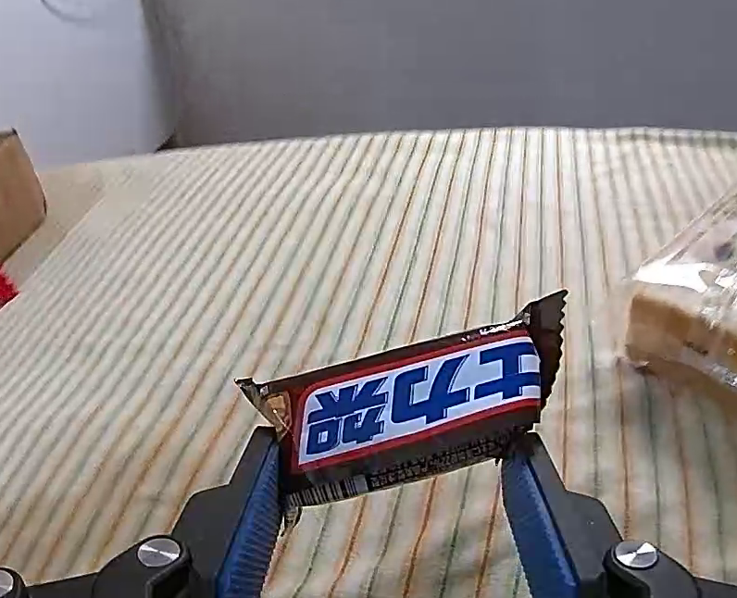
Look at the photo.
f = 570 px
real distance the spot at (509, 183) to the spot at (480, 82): 19.3 in
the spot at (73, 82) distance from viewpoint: 22.9 in
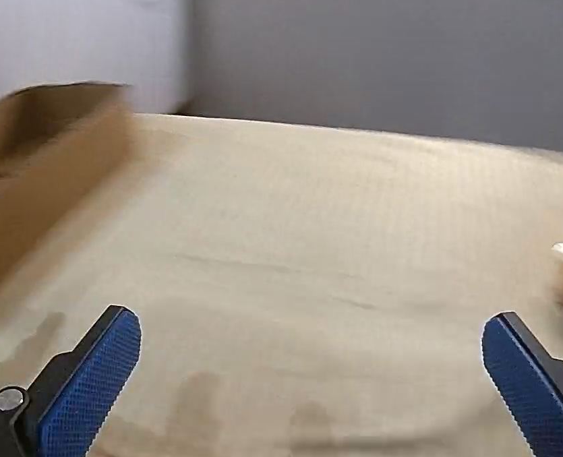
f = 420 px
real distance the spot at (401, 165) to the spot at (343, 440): 9.1 in
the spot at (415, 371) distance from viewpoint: 7.1 in
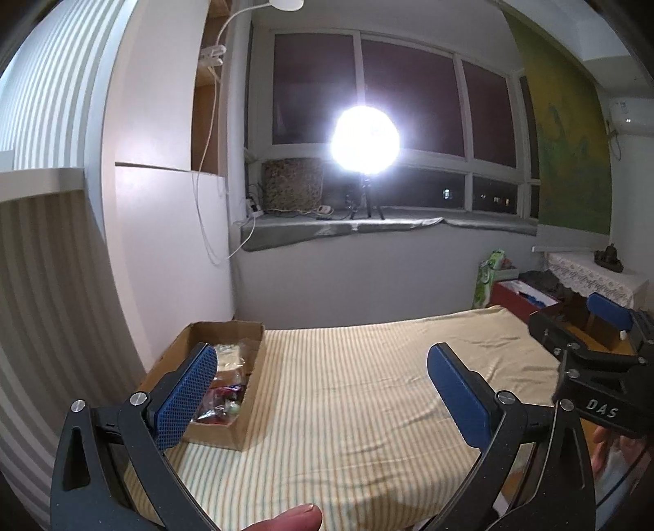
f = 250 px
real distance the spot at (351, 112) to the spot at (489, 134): 59.8 in
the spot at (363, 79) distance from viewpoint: 53.1 in
